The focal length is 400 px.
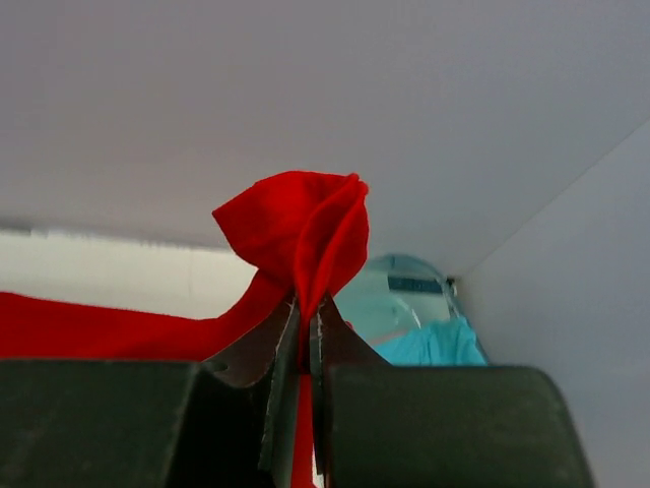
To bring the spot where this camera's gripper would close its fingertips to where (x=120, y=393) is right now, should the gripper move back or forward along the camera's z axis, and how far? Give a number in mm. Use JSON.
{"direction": "back", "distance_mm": 117}

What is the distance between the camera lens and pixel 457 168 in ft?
1.714

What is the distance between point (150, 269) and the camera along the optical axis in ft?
2.004

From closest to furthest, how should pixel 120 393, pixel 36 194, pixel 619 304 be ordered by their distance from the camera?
pixel 120 393 → pixel 619 304 → pixel 36 194

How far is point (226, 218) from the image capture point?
0.145 m

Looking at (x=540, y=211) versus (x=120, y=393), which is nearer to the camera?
(x=120, y=393)

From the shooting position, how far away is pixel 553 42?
381 mm

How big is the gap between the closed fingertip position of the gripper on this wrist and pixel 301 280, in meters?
0.022

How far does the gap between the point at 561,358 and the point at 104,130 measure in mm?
643

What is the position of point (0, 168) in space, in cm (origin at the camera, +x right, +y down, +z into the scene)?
(-40.4, -10.2, 48.9)

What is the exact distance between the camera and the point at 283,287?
0.150 meters

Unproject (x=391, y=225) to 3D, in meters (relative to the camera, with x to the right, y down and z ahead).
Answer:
(0.104, -0.039, 0.624)

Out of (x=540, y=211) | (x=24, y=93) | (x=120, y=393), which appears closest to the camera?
(x=120, y=393)

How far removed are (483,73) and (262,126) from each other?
24.4 centimetres

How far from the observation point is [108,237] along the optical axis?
619 millimetres

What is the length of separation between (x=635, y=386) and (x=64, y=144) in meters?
0.710

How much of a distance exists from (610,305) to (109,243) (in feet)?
2.297

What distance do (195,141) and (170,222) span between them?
0.175 metres

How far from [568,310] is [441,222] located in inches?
8.38

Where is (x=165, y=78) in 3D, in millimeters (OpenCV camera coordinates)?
(-163, -174, 401)

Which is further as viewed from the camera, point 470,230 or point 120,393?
point 470,230

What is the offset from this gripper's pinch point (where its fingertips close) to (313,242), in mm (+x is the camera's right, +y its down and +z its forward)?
(2, -19, -14)

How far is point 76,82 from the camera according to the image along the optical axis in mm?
399

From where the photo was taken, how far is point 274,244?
142mm

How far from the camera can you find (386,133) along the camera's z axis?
47.1cm

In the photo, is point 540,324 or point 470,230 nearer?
point 540,324

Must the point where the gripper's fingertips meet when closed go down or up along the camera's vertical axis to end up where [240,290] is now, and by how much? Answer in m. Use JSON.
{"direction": "down", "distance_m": 0.047}
